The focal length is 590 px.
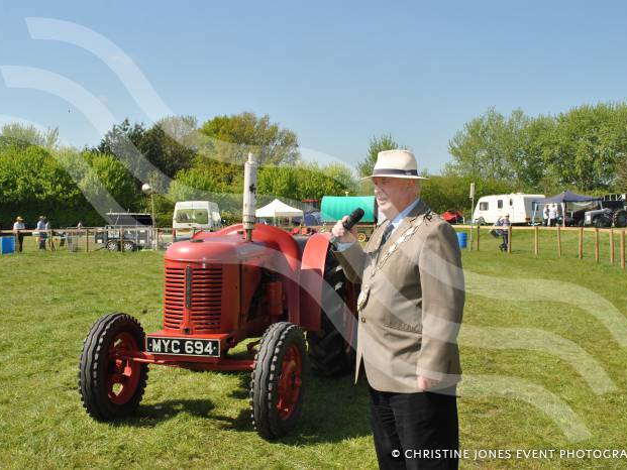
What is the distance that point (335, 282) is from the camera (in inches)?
223

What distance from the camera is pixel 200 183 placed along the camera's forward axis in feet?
90.5

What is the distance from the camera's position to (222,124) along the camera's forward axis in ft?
158

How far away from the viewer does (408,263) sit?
2520mm

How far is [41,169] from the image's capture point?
4133cm

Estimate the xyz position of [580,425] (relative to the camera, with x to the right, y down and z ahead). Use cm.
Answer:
(206, 147, 458)

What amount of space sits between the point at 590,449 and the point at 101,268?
47.8ft

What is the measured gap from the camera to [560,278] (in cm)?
1397

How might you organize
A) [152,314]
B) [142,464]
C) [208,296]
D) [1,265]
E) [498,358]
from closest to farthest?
[142,464] → [208,296] → [498,358] → [152,314] → [1,265]

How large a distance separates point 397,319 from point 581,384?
396 centimetres

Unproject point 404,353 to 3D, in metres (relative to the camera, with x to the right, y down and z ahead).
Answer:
(0.39, 0.51, 2.52)

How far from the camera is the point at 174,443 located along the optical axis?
14.1 feet

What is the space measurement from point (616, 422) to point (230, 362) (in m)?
3.05

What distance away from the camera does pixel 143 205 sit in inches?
1453

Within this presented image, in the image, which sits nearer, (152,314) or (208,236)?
(208,236)

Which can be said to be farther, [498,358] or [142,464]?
[498,358]

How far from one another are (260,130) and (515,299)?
1951 cm

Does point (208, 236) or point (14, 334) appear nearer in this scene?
point (208, 236)

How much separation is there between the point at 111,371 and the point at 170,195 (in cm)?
2790

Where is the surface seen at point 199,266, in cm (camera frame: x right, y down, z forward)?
(-90, 25, 467)

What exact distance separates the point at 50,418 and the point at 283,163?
4.86 meters

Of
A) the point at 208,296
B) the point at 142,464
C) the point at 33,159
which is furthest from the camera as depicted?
the point at 33,159

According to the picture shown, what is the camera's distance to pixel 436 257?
2452mm
